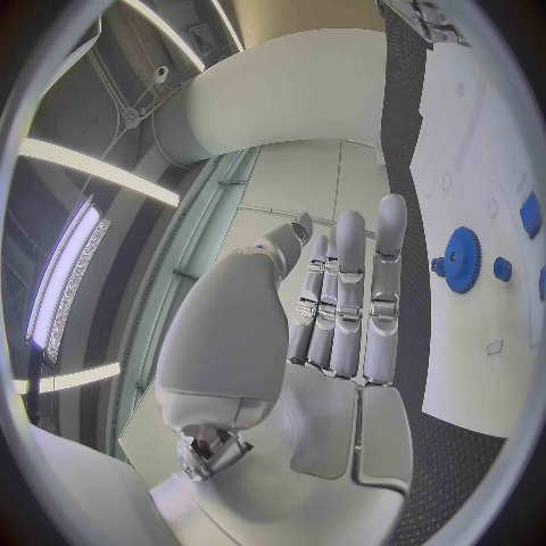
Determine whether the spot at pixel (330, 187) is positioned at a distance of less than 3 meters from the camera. yep
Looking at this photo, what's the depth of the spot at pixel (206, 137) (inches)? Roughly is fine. 51 inches
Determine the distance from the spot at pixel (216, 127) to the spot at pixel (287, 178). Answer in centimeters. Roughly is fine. 83 centimeters
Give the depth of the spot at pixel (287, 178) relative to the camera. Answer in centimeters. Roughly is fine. 142 centimeters
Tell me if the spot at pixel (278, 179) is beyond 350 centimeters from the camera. nope
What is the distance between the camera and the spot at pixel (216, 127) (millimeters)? 1209 millimeters
